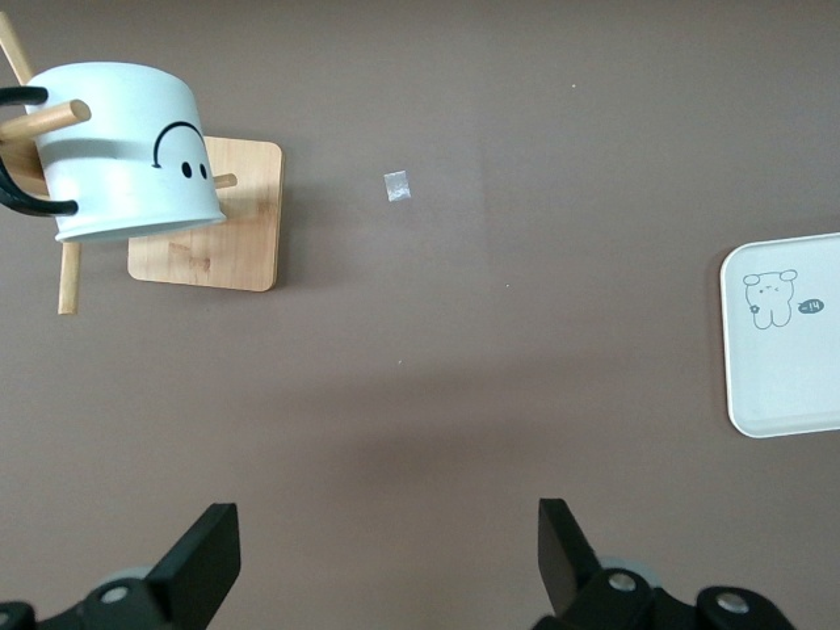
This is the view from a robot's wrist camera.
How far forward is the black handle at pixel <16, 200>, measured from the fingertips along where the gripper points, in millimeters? roughly 94 millimeters
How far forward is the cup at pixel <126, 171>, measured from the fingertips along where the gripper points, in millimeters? roughly 121 millimeters
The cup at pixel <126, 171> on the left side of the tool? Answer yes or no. yes
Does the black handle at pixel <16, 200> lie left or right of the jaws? left
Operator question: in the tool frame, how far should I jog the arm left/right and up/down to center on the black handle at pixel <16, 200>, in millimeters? left by 190 millimeters, up by 114 millimeters
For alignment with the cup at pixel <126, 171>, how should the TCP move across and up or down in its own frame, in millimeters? left by 151 millimeters, up by 133 millimeters
